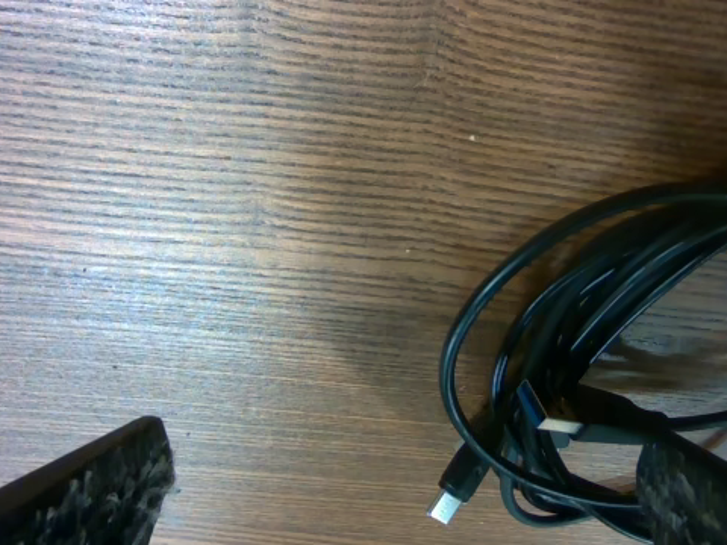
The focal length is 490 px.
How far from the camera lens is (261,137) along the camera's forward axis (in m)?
0.116

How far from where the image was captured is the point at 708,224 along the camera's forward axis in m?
0.104

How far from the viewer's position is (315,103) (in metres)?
0.110

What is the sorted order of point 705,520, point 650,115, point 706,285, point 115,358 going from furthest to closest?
point 115,358, point 706,285, point 650,115, point 705,520

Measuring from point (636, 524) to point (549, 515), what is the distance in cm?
4.2

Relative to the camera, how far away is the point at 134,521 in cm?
8.8

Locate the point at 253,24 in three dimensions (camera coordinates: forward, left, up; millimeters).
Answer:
(103, 22, 51)

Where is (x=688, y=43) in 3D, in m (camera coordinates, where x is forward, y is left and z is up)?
(0.095, -0.067, 0.048)

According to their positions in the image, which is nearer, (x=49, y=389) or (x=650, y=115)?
(x=650, y=115)

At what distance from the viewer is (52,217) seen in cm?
13.3

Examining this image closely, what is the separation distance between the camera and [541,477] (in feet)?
0.454

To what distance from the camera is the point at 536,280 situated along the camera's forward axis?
0.128 metres

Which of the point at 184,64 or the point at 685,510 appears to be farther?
the point at 184,64

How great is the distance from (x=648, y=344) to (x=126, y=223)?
14.8cm

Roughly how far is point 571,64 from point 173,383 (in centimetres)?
14.5

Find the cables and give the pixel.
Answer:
(653, 348)

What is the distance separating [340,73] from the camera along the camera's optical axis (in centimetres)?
10.6

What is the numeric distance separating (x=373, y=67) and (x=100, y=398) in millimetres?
138
